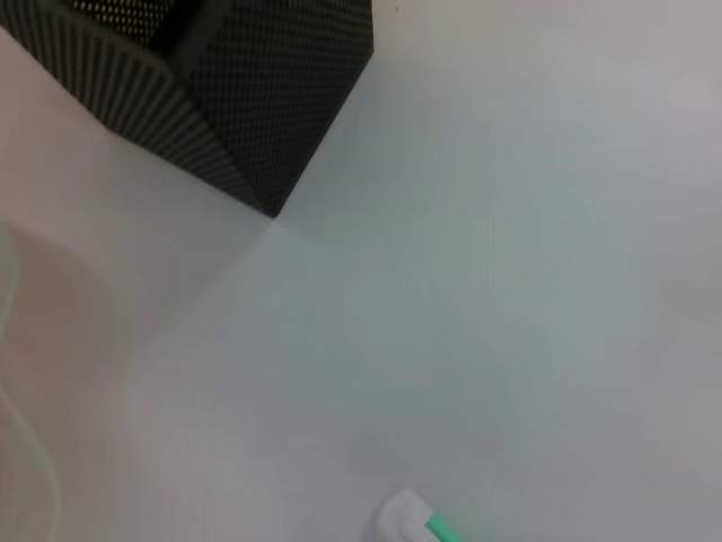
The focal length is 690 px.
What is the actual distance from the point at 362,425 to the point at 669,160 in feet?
0.436

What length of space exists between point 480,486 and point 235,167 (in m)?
0.121

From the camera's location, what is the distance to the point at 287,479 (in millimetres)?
217

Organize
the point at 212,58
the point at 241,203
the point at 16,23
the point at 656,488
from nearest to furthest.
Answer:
the point at 212,58 → the point at 16,23 → the point at 656,488 → the point at 241,203

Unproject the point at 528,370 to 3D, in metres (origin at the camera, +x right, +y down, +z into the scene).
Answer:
(0.055, 0.031, 0.219)

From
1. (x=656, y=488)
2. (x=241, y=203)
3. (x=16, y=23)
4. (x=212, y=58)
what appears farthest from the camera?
(x=241, y=203)

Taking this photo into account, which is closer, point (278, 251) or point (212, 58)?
point (212, 58)

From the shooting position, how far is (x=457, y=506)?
0.697 feet

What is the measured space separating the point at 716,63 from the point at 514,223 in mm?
88

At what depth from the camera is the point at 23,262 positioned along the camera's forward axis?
0.236m

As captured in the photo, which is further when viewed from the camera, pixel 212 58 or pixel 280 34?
pixel 280 34

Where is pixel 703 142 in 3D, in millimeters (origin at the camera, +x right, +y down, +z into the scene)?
(115, -43, 229)

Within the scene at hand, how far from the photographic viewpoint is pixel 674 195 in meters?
0.226

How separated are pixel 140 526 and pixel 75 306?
0.245 feet

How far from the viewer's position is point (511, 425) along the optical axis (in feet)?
0.709

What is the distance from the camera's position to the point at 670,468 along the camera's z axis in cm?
21.1

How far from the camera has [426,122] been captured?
23.7 centimetres

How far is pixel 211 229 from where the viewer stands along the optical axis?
23.4cm

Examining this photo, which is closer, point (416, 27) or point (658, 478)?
point (658, 478)

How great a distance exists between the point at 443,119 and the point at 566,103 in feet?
0.136

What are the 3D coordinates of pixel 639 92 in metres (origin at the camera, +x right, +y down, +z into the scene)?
(0.096, -0.061, 0.234)

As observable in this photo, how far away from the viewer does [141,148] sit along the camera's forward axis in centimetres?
24.1

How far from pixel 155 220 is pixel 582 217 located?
143 millimetres
